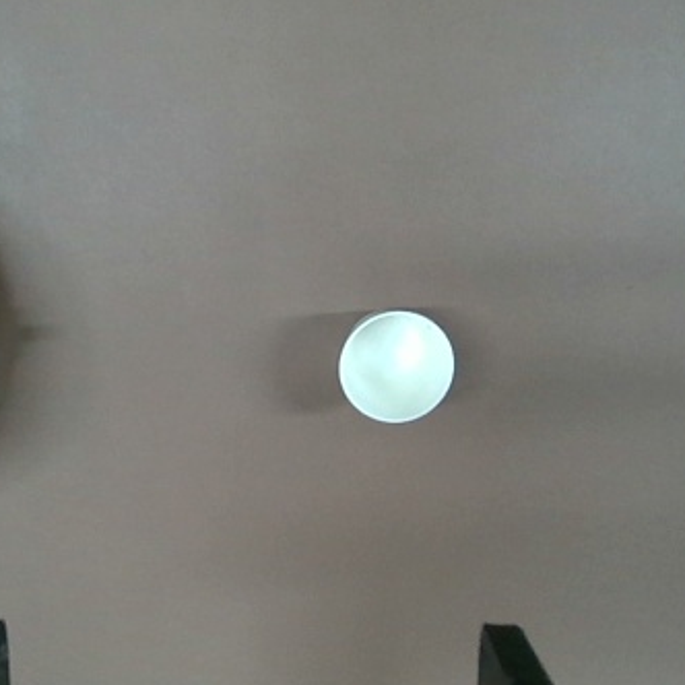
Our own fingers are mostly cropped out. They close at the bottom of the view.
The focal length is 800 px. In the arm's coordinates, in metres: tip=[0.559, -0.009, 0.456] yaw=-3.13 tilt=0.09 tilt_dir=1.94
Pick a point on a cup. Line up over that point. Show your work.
Cup: pixel (399, 362)
Where the gripper would land: (262, 346)
Gap right in the picture: about 0.097 m
Gap up in the picture: about -0.004 m
Picture right, in the arm's axes = (cos(yaw), sin(yaw)) = (cos(-3.13), sin(-3.13)) = (-1.000, -0.012)
Picture up, in the arm's axes = (-sin(yaw), cos(yaw)) = (0.012, -1.000)
Move = gap right * picture right + gap up * picture up = 0.097 * (-1.000, -0.012) + (-0.004) * (0.012, -1.000) = (-0.097, 0.003) m
New position = tip + move = (0.559, -0.009) + (-0.097, 0.003) = (0.462, -0.006) m
Distance to move = sqrt((-0.097)^2 + 0.003^2) = 0.097 m
Lined up to begin with (within 0.02 m)? 0.097 >= 0.02, so no
